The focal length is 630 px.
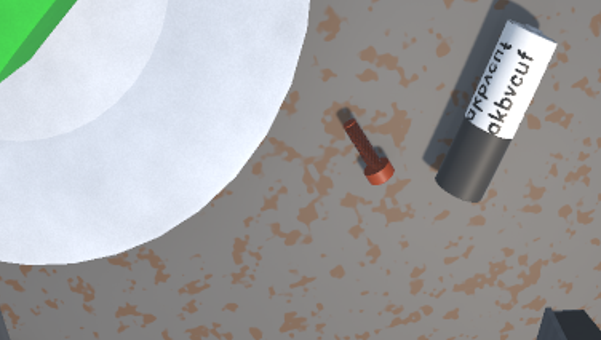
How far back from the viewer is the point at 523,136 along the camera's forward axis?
25.0 cm

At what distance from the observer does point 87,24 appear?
221 millimetres

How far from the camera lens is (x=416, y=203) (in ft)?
0.861

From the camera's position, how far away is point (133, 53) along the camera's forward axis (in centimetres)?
22.7

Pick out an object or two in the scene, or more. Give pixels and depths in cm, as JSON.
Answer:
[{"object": "battery", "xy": [496, 110], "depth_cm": 22.4}, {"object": "bolt", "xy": [370, 157], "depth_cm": 24.3}, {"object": "plate", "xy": [120, 59], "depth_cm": 22.8}]

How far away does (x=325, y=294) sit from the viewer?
282mm
